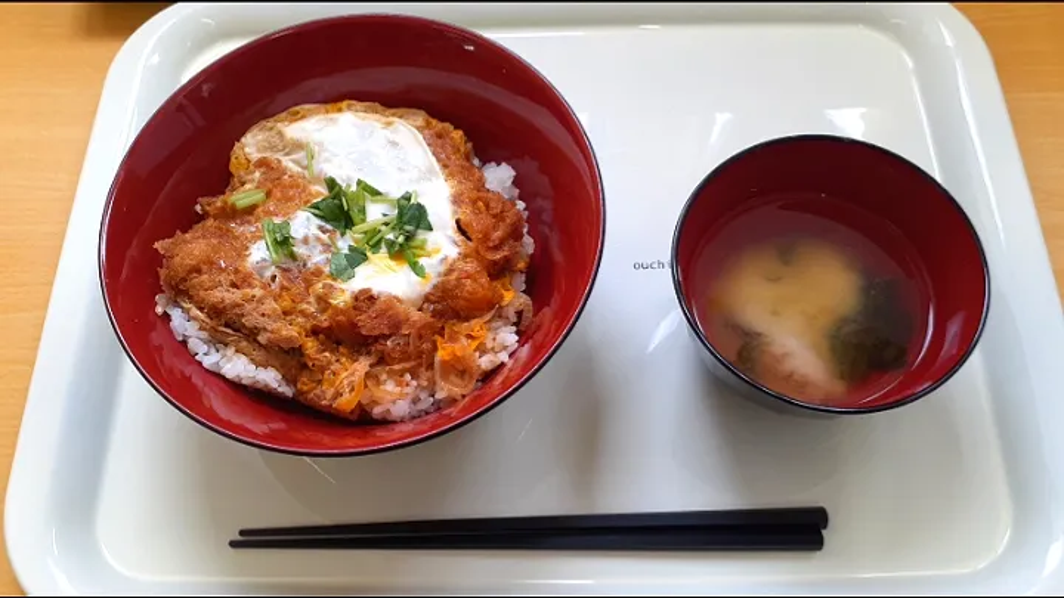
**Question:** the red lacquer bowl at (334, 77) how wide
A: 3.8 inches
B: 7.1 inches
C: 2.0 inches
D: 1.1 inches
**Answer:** B

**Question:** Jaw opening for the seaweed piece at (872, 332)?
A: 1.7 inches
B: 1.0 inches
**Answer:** B

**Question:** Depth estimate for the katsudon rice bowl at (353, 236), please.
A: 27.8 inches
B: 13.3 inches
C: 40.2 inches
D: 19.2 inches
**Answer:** D

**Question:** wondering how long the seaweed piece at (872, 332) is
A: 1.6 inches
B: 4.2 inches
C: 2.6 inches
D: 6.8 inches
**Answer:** A

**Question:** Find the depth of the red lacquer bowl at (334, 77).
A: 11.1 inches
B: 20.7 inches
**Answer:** B

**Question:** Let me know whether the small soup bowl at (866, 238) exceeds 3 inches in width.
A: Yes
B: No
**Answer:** A

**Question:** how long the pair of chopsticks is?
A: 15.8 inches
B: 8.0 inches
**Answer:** B

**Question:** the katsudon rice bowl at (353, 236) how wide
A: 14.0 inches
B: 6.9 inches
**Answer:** B

